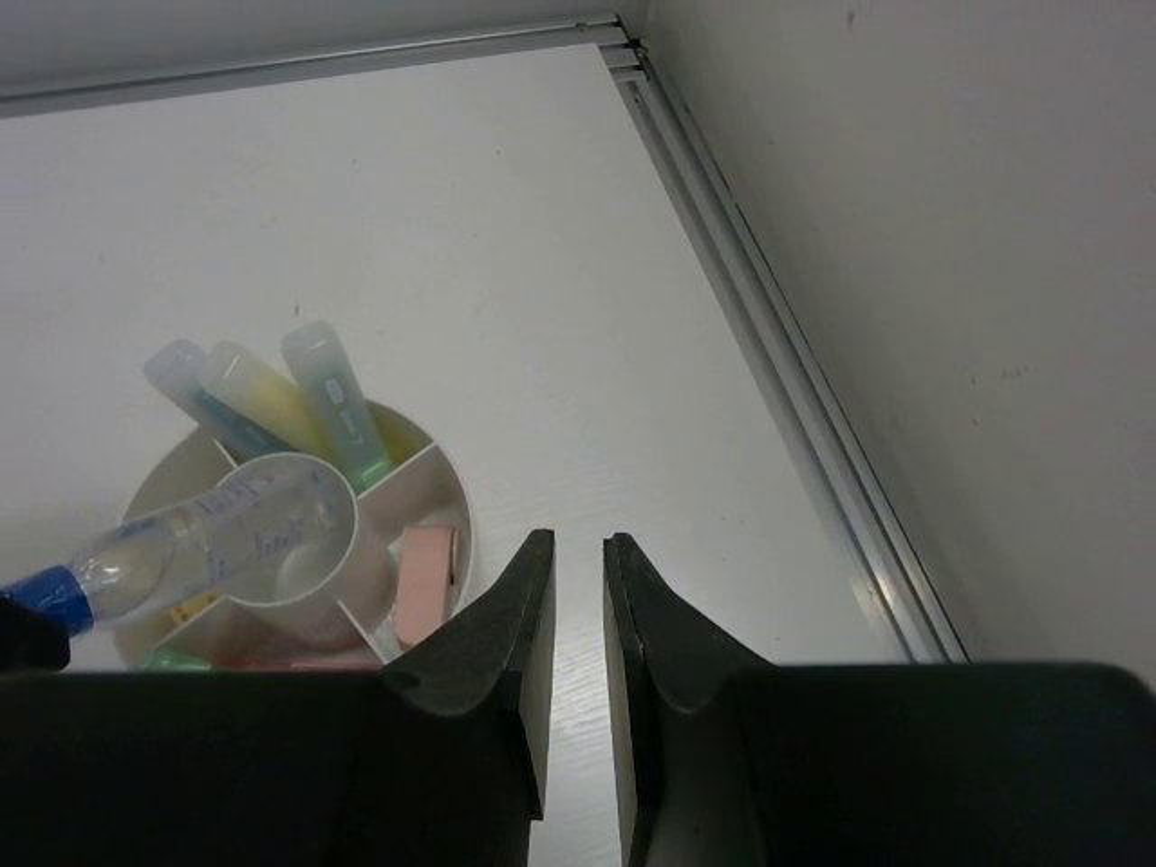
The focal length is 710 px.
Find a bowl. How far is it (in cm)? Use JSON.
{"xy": [454, 490], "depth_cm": 33.4}
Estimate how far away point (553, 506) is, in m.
0.408
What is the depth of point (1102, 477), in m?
0.317
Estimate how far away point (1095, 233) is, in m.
0.292
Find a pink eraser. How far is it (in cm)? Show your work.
Location: (425, 578)
Edges: (397, 585), (450, 589)
Apparent size = √((450 − 397)² + (589 − 585)²) = 53 px
Real size ≈ 2.3 cm
Distance from the camera = focal length × real size ÷ apparent size = 710 × 2.3 ÷ 53 = 30.8 cm
